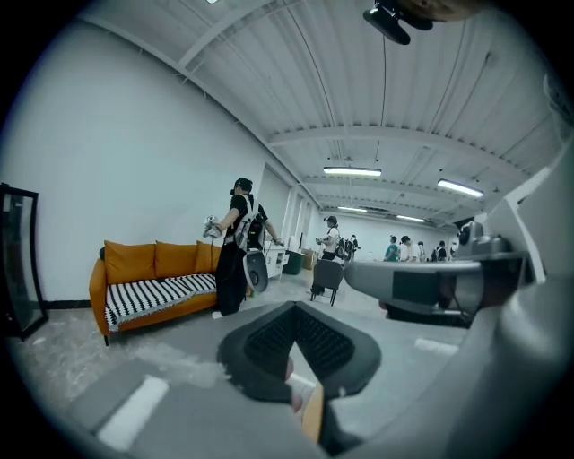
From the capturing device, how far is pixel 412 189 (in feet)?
8.647

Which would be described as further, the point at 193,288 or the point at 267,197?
the point at 267,197

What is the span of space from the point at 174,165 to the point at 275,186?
7.739ft

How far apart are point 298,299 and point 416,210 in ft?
16.317

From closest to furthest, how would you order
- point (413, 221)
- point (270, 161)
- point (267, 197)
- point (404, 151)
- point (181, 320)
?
1. point (181, 320)
2. point (404, 151)
3. point (270, 161)
4. point (267, 197)
5. point (413, 221)

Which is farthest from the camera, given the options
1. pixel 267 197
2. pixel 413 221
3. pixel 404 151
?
pixel 413 221

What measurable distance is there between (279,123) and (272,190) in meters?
1.524

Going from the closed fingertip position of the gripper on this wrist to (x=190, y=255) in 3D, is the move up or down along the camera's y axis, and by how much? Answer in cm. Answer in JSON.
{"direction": "down", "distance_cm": 19.2}

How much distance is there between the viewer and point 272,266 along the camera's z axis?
8.511ft

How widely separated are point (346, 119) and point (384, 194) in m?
2.987

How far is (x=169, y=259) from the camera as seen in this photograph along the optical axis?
3.655ft

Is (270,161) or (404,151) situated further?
(270,161)

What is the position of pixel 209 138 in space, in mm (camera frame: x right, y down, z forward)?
(-1109, -1301, 1429)

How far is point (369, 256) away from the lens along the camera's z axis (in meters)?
4.868

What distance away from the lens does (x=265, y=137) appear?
6.999 feet

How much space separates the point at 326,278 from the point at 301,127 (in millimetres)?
2440

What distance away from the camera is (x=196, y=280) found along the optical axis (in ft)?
4.116

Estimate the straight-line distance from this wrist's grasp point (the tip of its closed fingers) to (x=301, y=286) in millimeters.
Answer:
2930

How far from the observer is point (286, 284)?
2.769 metres

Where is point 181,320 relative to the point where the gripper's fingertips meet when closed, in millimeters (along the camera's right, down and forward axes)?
(-1122, 814, 897)

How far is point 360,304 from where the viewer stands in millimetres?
2222

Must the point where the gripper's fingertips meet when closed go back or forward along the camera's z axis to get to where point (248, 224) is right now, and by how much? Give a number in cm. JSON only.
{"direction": "forward", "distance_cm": 121.1}

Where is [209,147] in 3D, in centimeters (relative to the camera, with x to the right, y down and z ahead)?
(-110.9, -118.0, 147.2)

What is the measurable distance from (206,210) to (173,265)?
2.797 feet

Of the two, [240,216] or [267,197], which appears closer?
[240,216]

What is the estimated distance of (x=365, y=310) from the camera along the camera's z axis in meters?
1.975

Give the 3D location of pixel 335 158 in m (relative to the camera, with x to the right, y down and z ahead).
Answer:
(0.945, -1.655, 2.613)
